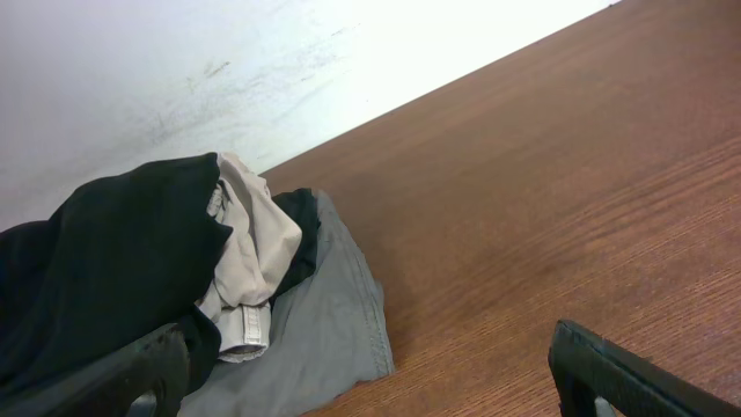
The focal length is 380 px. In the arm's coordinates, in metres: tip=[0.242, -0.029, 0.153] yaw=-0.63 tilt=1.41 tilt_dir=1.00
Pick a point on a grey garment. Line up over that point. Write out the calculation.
Grey garment: pixel (328, 352)
Going straight down, the gripper lands: below the picture
Gap right in the picture ≈ -0.074 m
Gap up in the picture ≈ 0.087 m
Picture right, in the arm's axes = (cos(yaw), sin(yaw)) = (cos(-0.63), sin(-0.63)) = (0.808, -0.589)
Picture up, in the arm's axes = (-sin(yaw), cos(yaw)) = (0.589, 0.808)
Move = gap right · picture right + gap up · picture up = -0.074 · (0.808, -0.589) + 0.087 · (0.589, 0.808) = (-0.009, 0.114) m
New position = tip + move = (0.242, -0.029) + (-0.009, 0.114) = (0.233, 0.085) m
Distance to move = √((-0.009)² + 0.114²) = 0.114 m
Already lined up (within 0.02 m)? 0.114 ≥ 0.02, so no
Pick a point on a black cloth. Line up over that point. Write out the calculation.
Black cloth: pixel (107, 266)
Going straight down, the gripper lands: below the picture
Gap right in the picture ≈ -0.167 m
Gap up in the picture ≈ 0.097 m
Picture right, in the arm's axes = (cos(yaw), sin(yaw)) = (cos(-0.63), sin(-0.63)) = (0.808, -0.589)
Picture up, in the arm's axes = (-sin(yaw), cos(yaw)) = (0.589, 0.808)
Move = gap right · picture right + gap up · picture up = -0.167 · (0.808, -0.589) + 0.097 · (0.589, 0.808) = (-0.078, 0.177) m
New position = tip + move = (0.242, -0.029) + (-0.078, 0.177) = (0.164, 0.148) m
Distance to move = √((-0.078)² + 0.177²) = 0.193 m
Already lined up (within 0.02 m)? 0.193 ≥ 0.02, so no
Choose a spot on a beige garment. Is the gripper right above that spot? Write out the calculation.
Beige garment: pixel (261, 247)
Going straight down, the gripper lands: below the picture
Gap right in the picture ≈ -0.101 m
Gap up in the picture ≈ 0.135 m
Picture right, in the arm's axes = (cos(yaw), sin(yaw)) = (cos(-0.63), sin(-0.63)) = (0.808, -0.589)
Picture up, in the arm's axes = (-sin(yaw), cos(yaw)) = (0.589, 0.808)
Move = gap right · picture right + gap up · picture up = -0.101 · (0.808, -0.589) + 0.135 · (0.589, 0.808) = (-0.002, 0.169) m
New position = tip + move = (0.242, -0.029) + (-0.002, 0.169) = (0.240, 0.140) m
Distance to move = √((-0.002)² + 0.169²) = 0.169 m
Lined up (within 0.02 m)? 0.169 ≥ 0.02, so no
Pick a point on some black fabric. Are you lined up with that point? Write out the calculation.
Black fabric: pixel (296, 203)
Going straight down, the gripper lands: below the picture
Gap right in the picture ≈ -0.115 m
Gap up in the picture ≈ 0.250 m
Picture right, in the arm's axes = (cos(yaw), sin(yaw)) = (cos(-0.63), sin(-0.63)) = (0.808, -0.589)
Picture up, in the arm's axes = (-sin(yaw), cos(yaw)) = (0.589, 0.808)
Move = gap right · picture right + gap up · picture up = -0.115 · (0.808, -0.589) + 0.250 · (0.589, 0.808) = (0.054, 0.270) m
New position = tip + move = (0.242, -0.029) + (0.054, 0.270) = (0.296, 0.241) m
Distance to move = √(0.054² + 0.270²) = 0.275 m
Lined up (within 0.02 m)? 0.275 ≥ 0.02, so no
